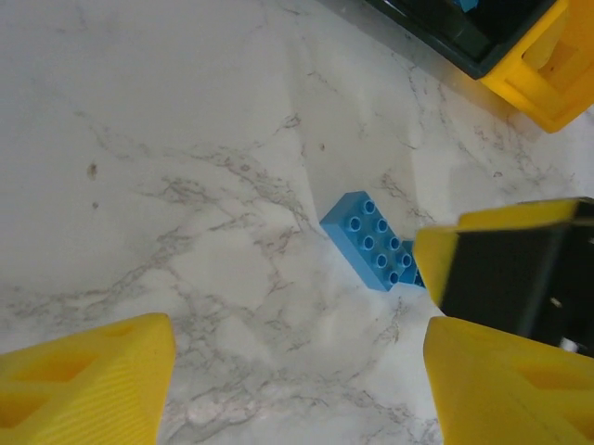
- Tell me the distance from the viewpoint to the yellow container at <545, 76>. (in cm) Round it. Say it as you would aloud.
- thirty-two centimetres
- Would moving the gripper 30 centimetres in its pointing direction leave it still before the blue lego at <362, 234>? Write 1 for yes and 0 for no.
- 0
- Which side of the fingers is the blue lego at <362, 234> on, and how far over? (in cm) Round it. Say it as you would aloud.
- right: four centimetres
